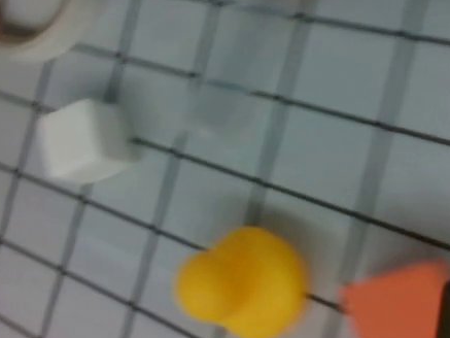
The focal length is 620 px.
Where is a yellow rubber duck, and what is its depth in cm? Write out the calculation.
Pixel: (245, 284)
Endpoints: (191, 257), (303, 305)
Size in pixels = √((303 − 191)² + (305 − 257)²) = 122 px
True size ≈ 5.3 cm
Depth = focal length × true size / size in pixels = 620 × 5.3 / 122 = 26.9 cm
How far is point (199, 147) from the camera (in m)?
0.325
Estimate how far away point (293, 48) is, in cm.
30.8
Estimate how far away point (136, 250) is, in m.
0.334
